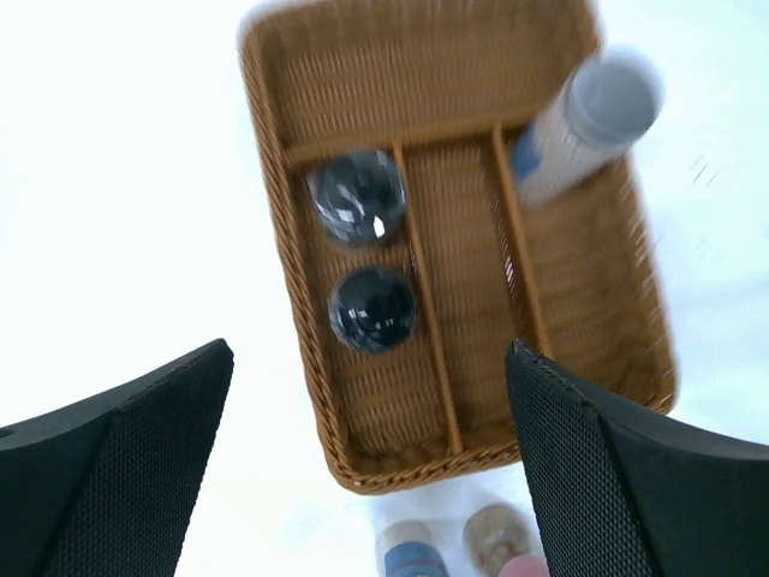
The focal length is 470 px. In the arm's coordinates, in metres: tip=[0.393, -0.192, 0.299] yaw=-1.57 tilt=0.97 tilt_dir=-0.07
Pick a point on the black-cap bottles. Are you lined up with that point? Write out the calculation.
Black-cap bottles: at (373, 309)
Where the gripper would land, going straight down: (352, 339)
Gap right in the picture ≈ 0.013 m
Gap up in the picture ≈ 0.019 m
Picture right, in the arm's axes = (cos(yaw), sin(yaw)) = (cos(-1.57), sin(-1.57)) = (0.001, -1.000)
Picture up, in the arm's axes = (-sin(yaw), cos(yaw)) = (1.000, 0.001)
Move = gap right × picture right + gap up × picture up = 0.013 × (0.001, -1.000) + 0.019 × (1.000, 0.001) = (0.019, -0.013) m
Goal = tip + move = (0.393, -0.192) + (0.019, -0.013) = (0.412, -0.205) m
Distance to move = √(0.019² + (-0.013)²) = 0.023 m
Lined up (within 0.02 m)? 0.023 ≥ 0.02, so no
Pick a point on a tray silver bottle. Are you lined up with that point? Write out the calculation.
Tray silver bottle: at (589, 120)
Where the gripper would land, going straight down: (352, 339)
Gap right in the picture ≈ 0.142 m
Gap up in the picture ≈ 0.134 m
Picture right, in the arm's axes = (cos(yaw), sin(yaw)) = (cos(-1.57), sin(-1.57)) = (0.001, -1.000)
Picture up, in the arm's axes = (-sin(yaw), cos(yaw)) = (1.000, 0.001)
Move = gap right × picture right + gap up × picture up = 0.142 × (0.001, -1.000) + 0.134 × (1.000, 0.001) = (0.134, -0.142) m
Goal = tip + move = (0.393, -0.192) + (0.134, -0.142) = (0.527, -0.334) m
Distance to move = √(0.134² + (-0.142)²) = 0.195 m
Lined up (within 0.02 m)? 0.195 ≥ 0.02, so no
